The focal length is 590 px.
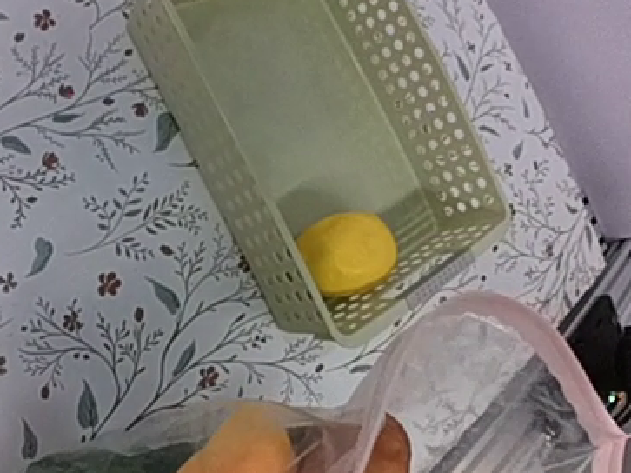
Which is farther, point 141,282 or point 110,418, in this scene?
point 141,282

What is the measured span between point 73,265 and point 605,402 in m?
0.558

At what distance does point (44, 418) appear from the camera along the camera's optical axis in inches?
13.32

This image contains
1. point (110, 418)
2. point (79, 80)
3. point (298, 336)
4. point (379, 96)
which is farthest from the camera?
point (379, 96)

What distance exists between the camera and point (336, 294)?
415mm

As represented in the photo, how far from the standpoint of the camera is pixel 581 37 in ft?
2.149

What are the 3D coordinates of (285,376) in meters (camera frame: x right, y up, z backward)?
(-0.021, -0.104, -0.435)

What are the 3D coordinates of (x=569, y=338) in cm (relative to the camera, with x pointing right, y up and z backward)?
(29.1, -11.1, -62.9)

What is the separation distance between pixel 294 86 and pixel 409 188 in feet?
0.452

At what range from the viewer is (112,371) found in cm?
36.8

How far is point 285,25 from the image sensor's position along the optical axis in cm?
49.0

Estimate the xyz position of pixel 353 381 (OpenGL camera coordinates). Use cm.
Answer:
(3.2, -11.5, -46.6)

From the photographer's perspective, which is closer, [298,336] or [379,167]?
[298,336]

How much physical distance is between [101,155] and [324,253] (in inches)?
6.63

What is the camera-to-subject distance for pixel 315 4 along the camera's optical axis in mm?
512

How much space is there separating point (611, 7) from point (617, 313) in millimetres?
374

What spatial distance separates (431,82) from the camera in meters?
0.476

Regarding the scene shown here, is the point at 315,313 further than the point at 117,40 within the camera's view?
No

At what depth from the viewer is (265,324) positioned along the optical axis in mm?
433

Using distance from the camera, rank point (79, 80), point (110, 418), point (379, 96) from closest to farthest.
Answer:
point (110, 418) < point (79, 80) < point (379, 96)

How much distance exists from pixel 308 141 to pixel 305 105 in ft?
0.105

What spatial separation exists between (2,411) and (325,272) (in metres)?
0.235

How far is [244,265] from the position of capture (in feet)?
1.421
